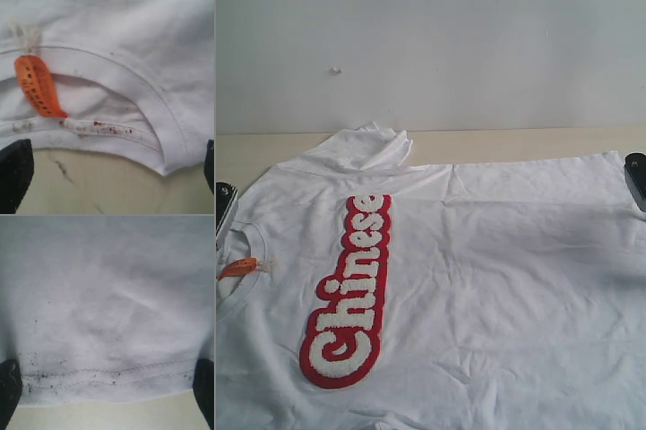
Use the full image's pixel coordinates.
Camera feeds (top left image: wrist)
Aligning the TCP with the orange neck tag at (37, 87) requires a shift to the left.
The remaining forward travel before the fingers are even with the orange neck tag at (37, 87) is 3.5 centimetres.
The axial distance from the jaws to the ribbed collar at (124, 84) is 4.1 centimetres.
